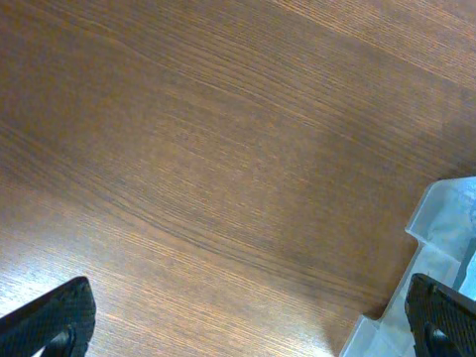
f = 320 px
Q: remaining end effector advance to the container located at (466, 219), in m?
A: About 0.167m.
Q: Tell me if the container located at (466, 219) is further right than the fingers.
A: Yes.
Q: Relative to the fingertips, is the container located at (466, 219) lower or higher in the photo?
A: Higher.
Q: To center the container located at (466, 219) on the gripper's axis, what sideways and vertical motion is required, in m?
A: 0.189m right and 0.084m down.
